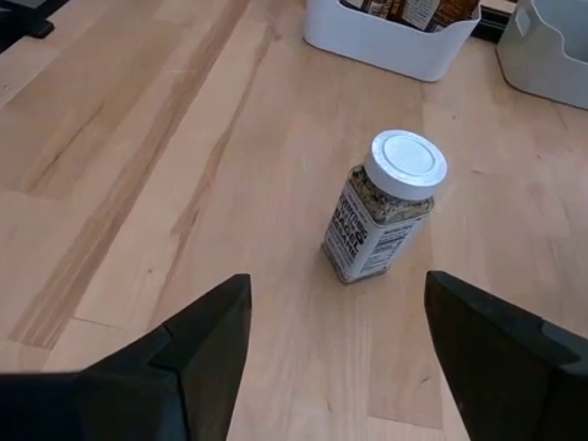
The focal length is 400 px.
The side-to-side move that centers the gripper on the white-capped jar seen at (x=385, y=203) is 39 mm right.
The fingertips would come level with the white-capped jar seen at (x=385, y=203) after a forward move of 119 mm.
